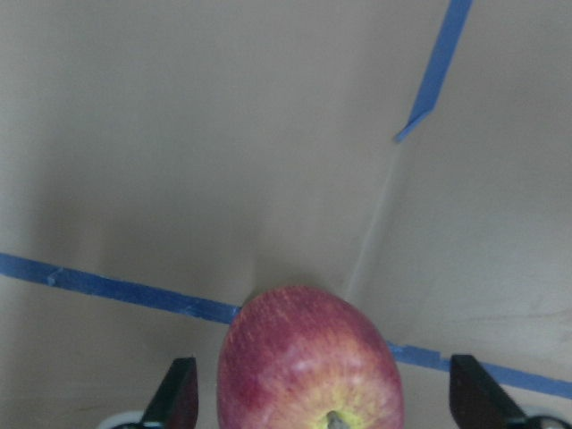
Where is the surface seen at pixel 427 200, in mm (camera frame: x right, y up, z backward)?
(66, 7, -196)

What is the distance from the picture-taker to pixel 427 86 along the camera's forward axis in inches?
7.29

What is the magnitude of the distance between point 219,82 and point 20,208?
100mm

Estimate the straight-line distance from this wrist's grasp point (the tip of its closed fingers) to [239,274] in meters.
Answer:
0.06

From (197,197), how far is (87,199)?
0.05 meters

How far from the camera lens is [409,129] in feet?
0.62

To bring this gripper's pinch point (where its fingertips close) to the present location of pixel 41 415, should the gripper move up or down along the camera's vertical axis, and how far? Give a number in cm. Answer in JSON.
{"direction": "down", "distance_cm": 3.7}

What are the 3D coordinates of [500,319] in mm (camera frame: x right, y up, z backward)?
(110, -54, -214)

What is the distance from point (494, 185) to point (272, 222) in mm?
108

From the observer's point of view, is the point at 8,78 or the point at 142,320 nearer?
the point at 8,78

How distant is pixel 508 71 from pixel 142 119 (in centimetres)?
16.4

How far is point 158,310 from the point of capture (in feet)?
0.63

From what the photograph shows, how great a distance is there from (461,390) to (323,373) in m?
0.04

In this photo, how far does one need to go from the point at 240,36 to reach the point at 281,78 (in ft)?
0.08

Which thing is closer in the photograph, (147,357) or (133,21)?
(133,21)

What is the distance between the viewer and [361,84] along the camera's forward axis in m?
0.18

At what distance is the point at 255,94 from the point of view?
0.18 m

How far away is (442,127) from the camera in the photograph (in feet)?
0.62

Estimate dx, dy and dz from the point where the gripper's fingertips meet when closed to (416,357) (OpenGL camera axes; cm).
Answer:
(5.4, -1.5, -5.3)

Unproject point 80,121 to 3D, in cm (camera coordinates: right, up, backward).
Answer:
(-8.6, 3.9, -17.1)

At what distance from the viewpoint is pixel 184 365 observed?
13.8 centimetres

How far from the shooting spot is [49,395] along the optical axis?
0.19 m

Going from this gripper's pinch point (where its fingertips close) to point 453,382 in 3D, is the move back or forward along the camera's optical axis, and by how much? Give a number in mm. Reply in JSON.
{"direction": "back", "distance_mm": 19}

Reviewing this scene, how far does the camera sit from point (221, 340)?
0.20m

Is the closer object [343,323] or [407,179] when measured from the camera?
[343,323]
